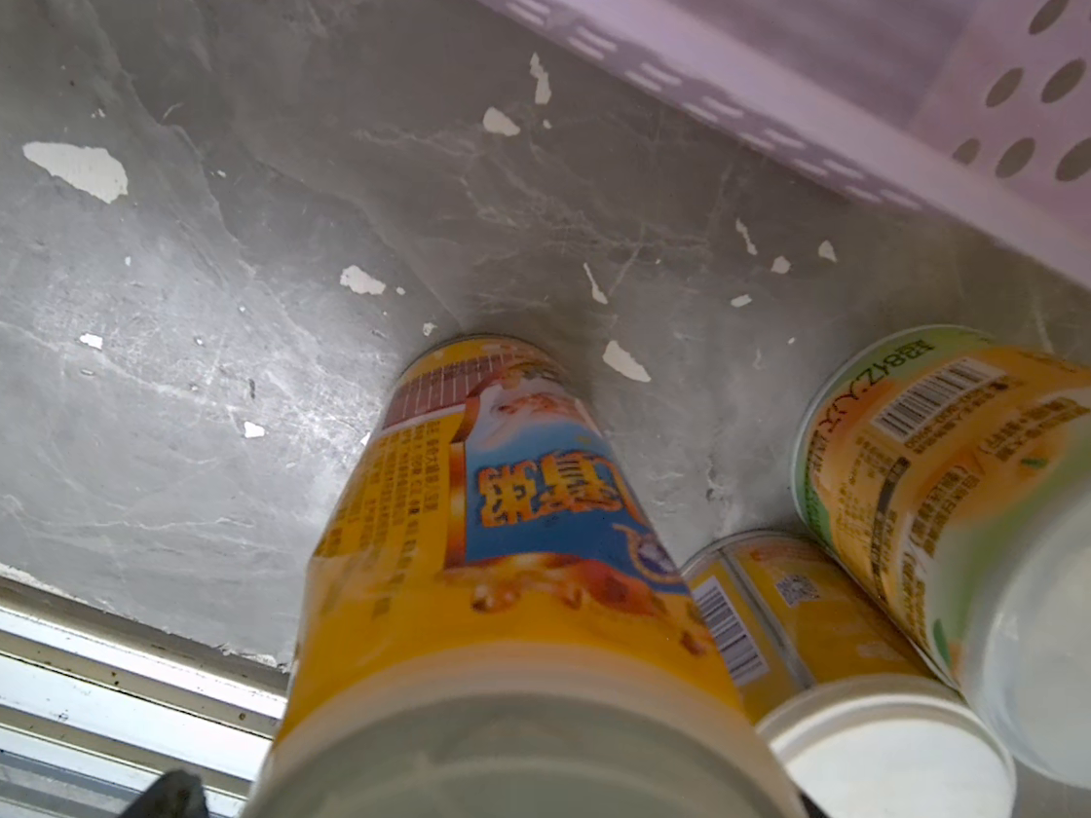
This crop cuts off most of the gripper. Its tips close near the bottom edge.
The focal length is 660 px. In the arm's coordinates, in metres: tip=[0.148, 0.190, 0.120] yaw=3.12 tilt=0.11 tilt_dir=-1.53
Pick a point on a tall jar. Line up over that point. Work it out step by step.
Tall jar: pixel (479, 542)
Going straight down, the gripper lands at: (466, 467)
Offset right in the image ≈ 0.001 m
Offset up in the image ≈ 0.036 m (measured in the arm's xy plane; from this camera angle, the point appears below the landing spot)
Image right, in the arm's axes = (cos(yaw), sin(yaw)) = (cos(3.12), sin(3.12)) = (-1.000, 0.022)
Image up, in the arm's axes = (-sin(yaw), cos(yaw)) = (-0.022, -1.000)
Move = offset right × image right + offset up × image up = 0.001 × (-1.000, 0.022) + 0.036 × (-0.022, -1.000) = (-0.002, -0.036) m
New position = tip + move = (0.148, 0.190) + (-0.002, -0.036) = (0.146, 0.154) m
Distance to move = √((-0.002)² + (-0.036)²) = 0.036 m
Already lined up (within 0.02 m)? 0.036 ≥ 0.02, so no
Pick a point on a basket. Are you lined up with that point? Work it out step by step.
Basket: pixel (1086, 57)
Going straight down, the gripper lands at: (466, 467)
Offset right in the image ≈ 0.129 m
Offset up in the image ≈ 0.103 m
Image right, in the arm's axes = (cos(yaw), sin(yaw)) = (cos(3.12), sin(3.12)) = (-1.000, 0.022)
Image up, in the arm's axes = (-sin(yaw), cos(yaw)) = (-0.022, -1.000)
Move = offset right × image right + offset up × image up = 0.129 × (-1.000, 0.022) + 0.103 × (-0.022, -1.000) = (-0.131, -0.100) m
New position = tip + move = (0.148, 0.190) + (-0.131, -0.100) = (0.017, 0.090) m
Distance to move = √((-0.131)² + (-0.100)²) = 0.165 m
Lined up (within 0.02 m)? 0.165 ≥ 0.02, so no
